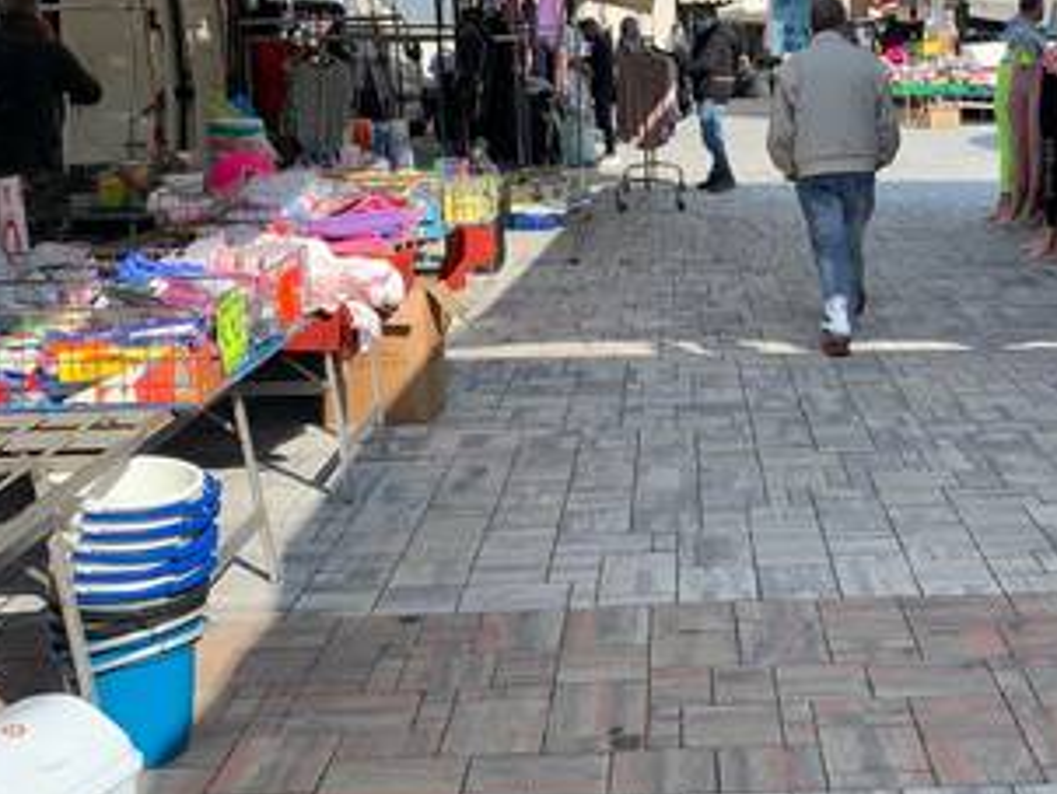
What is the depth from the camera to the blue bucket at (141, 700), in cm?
359.6
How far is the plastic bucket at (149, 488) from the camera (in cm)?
363.0
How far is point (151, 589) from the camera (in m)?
3.516
